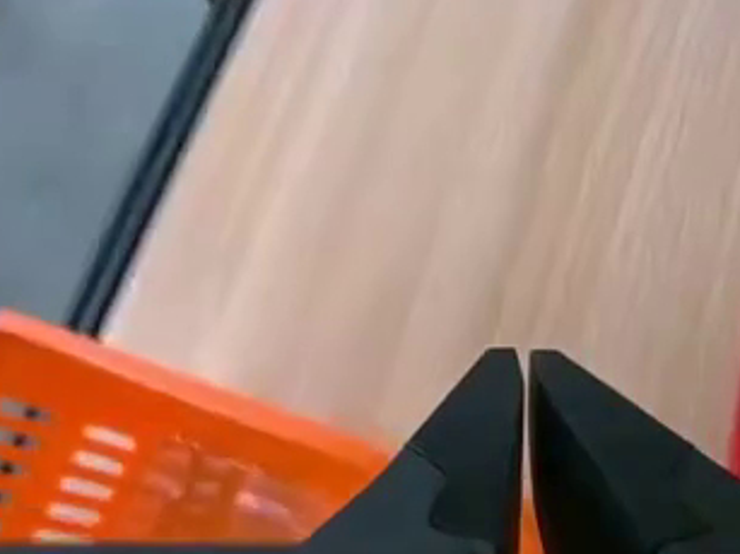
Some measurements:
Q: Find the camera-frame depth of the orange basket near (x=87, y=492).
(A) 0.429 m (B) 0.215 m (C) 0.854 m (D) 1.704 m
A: B
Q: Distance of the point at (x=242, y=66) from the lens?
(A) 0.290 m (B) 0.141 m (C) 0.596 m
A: A
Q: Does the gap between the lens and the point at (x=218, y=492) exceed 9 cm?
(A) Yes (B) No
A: A
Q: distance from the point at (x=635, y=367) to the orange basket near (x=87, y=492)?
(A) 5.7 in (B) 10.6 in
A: A
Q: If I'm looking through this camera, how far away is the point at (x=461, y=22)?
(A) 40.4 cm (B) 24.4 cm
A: B
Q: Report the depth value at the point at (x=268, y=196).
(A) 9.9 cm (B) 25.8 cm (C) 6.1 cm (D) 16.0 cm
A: B
